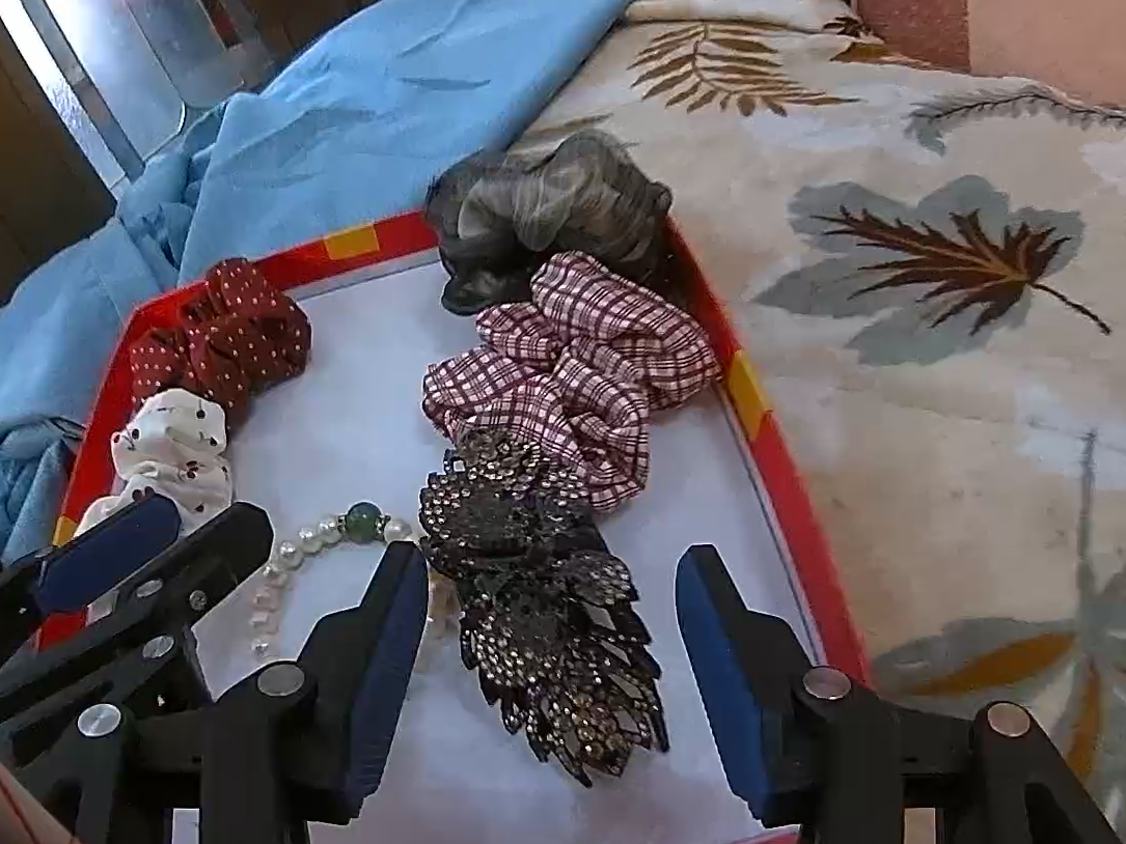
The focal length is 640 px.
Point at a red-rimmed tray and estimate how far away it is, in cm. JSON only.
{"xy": [470, 831], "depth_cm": 14.0}
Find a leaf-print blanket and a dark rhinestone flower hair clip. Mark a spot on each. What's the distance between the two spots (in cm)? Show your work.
Leaf-print blanket: at (1070, 363), depth ≈ 17.8 cm
Dark rhinestone flower hair clip: at (557, 639), depth ≈ 13.0 cm
Difference in the image plane ≈ 20.2 cm
Depth difference = 17.8 - 13.0 = 4.8 cm
Straight-line distance = sqrt(difference in the image plane^2 + depth difference^2) = sqrt(20.2^2 + 4.8^2) = 20.8 cm
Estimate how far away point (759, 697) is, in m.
0.07
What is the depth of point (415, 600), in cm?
10.7
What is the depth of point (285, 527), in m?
0.21
